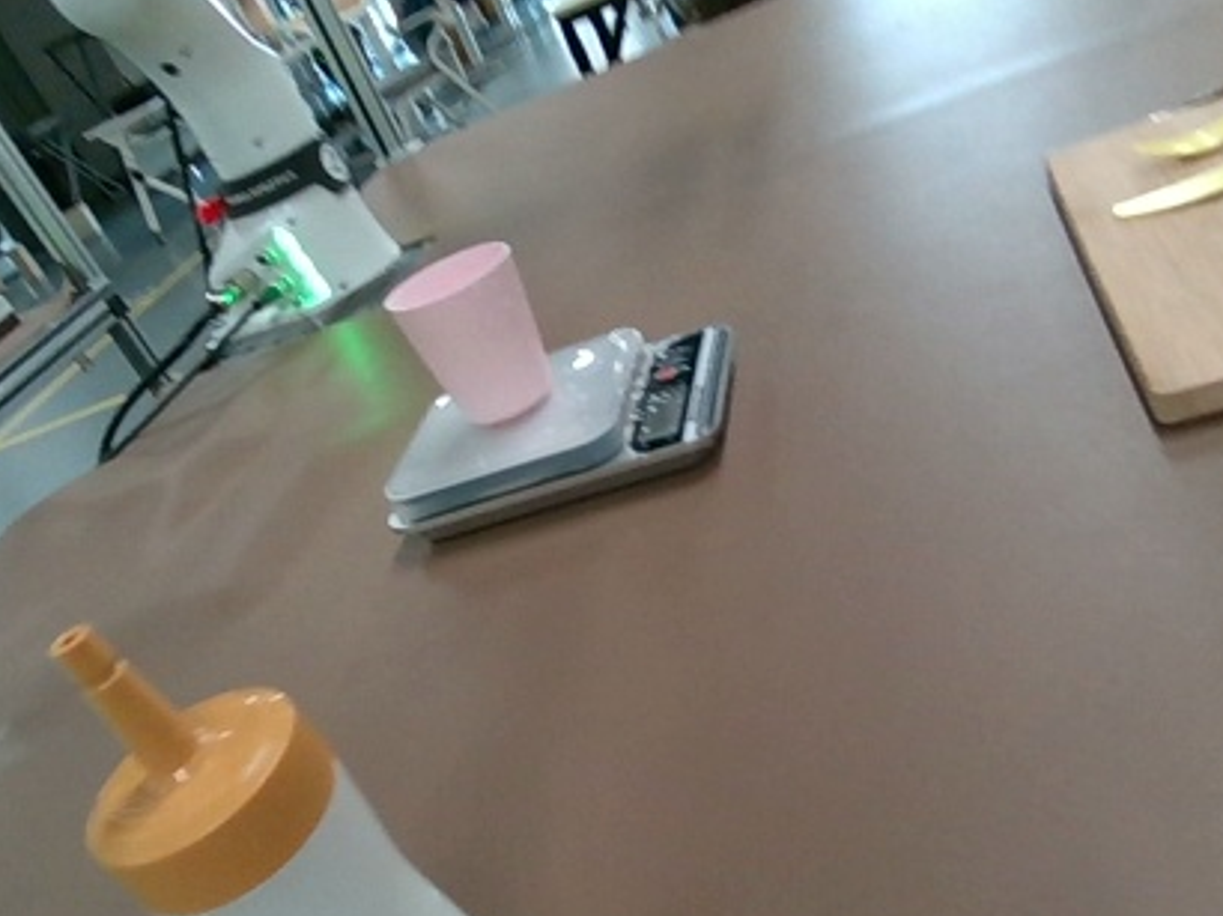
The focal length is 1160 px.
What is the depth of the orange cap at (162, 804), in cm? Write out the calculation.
True span ≈ 4.1 cm
Opposite edges: (133, 891), (197, 705)
Span in the image = √((197 - 133)² + (891 - 705)²) = 197 px
Distance = focal length · true span / span in the image = 1160 · 4.1 / 197 = 24.1 cm
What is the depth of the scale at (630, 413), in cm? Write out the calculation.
True span ≈ 20.1 cm
Opposite edges: (392, 476), (729, 375)
Span in the image = √((729 - 392)² + (476 - 375)²) = 352 px
Distance = focal length · true span / span in the image = 1160 · 20.1 / 352 = 66.2 cm
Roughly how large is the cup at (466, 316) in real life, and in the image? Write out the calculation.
True span ≈ 10.3 cm
Opposite edges: (439, 261), (516, 416)
Span in the image = √((516 - 439)² + (416 - 261)²) = 173 px
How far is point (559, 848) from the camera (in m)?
0.427
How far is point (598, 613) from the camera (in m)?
0.544
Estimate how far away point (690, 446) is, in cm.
60.0
